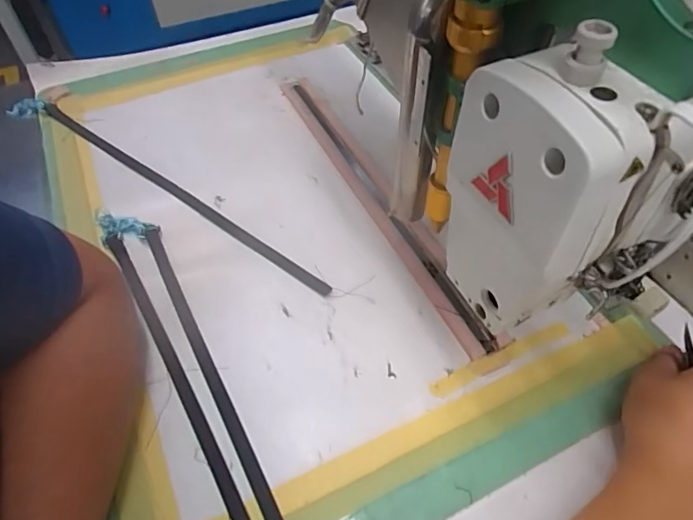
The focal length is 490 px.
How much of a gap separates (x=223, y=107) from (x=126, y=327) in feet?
1.256

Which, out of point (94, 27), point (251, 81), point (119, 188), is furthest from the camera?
point (94, 27)

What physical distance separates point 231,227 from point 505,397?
0.320 meters

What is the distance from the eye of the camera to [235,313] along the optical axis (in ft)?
1.536

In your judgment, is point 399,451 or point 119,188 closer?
point 399,451

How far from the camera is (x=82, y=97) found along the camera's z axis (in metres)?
0.680

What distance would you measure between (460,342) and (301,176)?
0.272 m

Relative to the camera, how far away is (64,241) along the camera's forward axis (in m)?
0.366

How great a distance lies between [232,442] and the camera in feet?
1.289

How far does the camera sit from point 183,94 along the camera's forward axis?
0.688m

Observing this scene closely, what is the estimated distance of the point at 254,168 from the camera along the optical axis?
590 millimetres

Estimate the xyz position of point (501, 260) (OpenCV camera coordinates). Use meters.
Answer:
(0.162, 0.000, 0.517)

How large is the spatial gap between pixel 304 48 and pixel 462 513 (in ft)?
2.198

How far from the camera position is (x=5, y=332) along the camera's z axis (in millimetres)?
357

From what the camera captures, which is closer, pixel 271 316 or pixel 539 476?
pixel 539 476

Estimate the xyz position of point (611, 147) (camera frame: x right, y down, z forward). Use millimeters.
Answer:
(119, -51, 221)

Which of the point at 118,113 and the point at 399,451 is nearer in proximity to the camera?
the point at 399,451

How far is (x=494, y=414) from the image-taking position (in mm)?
401

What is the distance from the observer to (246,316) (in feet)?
1.530

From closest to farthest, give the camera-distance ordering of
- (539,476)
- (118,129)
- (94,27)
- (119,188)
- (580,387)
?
1. (539,476)
2. (580,387)
3. (119,188)
4. (118,129)
5. (94,27)

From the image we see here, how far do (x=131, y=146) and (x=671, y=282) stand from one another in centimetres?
61.4

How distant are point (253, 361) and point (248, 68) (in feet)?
1.575

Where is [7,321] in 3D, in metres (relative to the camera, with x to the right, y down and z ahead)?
(-0.247, 0.044, 0.358)
